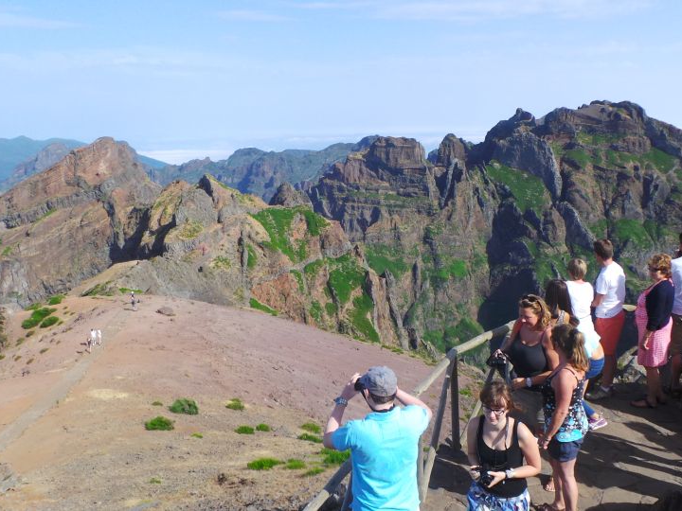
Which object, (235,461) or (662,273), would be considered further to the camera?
(235,461)

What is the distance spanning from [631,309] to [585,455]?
14.3 feet

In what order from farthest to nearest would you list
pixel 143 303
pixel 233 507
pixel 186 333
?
pixel 143 303
pixel 186 333
pixel 233 507

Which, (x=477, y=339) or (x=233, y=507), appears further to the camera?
(x=233, y=507)

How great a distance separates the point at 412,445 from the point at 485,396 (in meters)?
1.01

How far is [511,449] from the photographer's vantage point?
6148mm

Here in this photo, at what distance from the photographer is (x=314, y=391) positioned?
33234 mm

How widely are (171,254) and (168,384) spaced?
2144 inches

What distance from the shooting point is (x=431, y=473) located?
8824mm

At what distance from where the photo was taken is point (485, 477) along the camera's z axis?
621 cm

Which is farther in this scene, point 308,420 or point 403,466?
point 308,420

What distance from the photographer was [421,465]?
7.11m

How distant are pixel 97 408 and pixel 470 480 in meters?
18.9

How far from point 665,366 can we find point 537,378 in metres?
6.18

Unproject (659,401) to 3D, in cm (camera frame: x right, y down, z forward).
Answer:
(687, 316, 1149)

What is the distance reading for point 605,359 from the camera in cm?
1176

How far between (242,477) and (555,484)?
8.94 m

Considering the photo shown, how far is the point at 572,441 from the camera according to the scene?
23.6 ft

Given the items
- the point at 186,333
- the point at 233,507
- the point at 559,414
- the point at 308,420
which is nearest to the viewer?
the point at 559,414

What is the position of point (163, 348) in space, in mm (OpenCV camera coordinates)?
(-10537, 5556, 32395)

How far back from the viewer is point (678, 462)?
366 inches

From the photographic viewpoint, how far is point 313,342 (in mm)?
51766

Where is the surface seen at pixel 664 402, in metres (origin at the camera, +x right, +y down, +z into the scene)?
(6.98, 3.18, 11.48)
